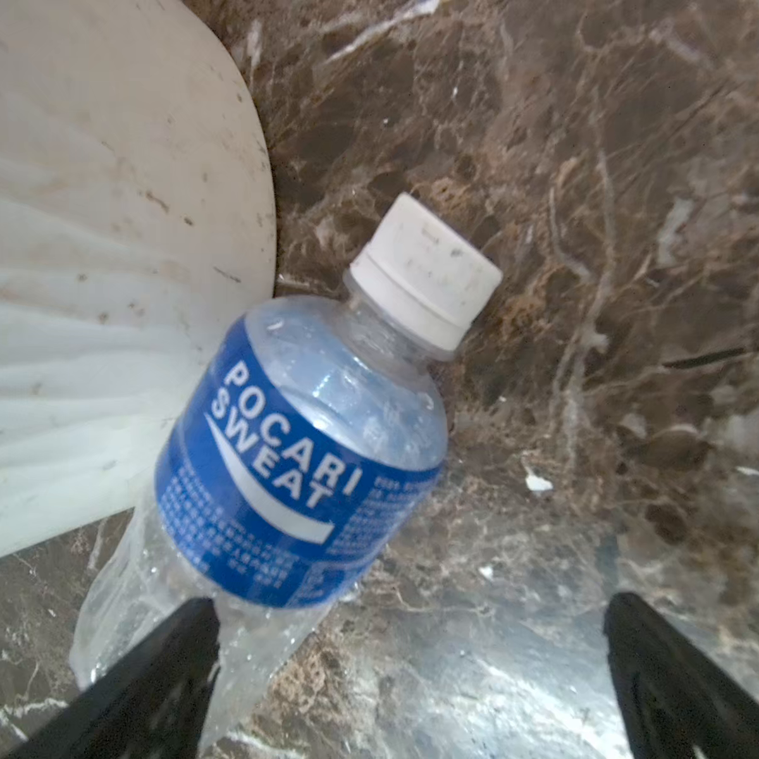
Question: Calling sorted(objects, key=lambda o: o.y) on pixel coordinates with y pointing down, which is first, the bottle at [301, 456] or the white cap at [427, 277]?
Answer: the white cap

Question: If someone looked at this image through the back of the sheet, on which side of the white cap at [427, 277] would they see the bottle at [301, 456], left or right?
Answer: right

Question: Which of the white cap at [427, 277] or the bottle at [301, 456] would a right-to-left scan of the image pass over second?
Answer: the bottle

